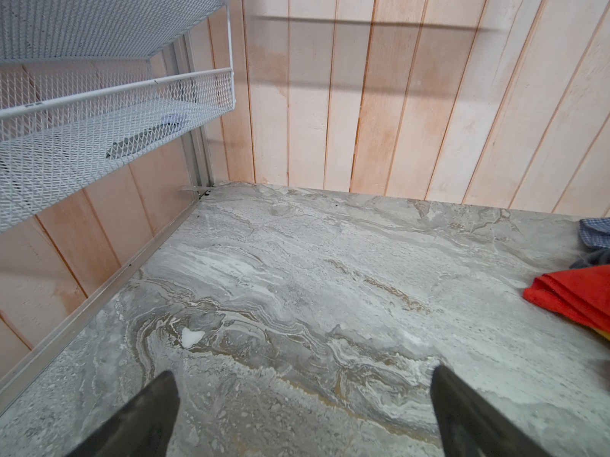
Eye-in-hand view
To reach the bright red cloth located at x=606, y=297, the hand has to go right.
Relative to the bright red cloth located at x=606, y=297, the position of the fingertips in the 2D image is lower.
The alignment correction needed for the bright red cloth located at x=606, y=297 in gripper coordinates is 0.271 m to the right and 0.061 m down.
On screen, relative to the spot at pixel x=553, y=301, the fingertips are lower.
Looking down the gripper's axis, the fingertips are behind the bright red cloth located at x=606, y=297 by 0.114 m.
